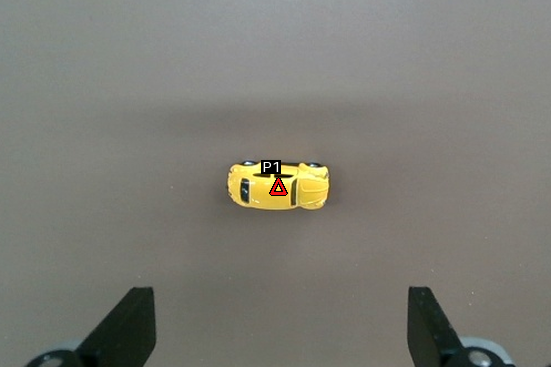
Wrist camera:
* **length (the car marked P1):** 10.3 cm.
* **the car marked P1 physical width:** 4.7 cm.
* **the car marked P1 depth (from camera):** 41.6 cm.
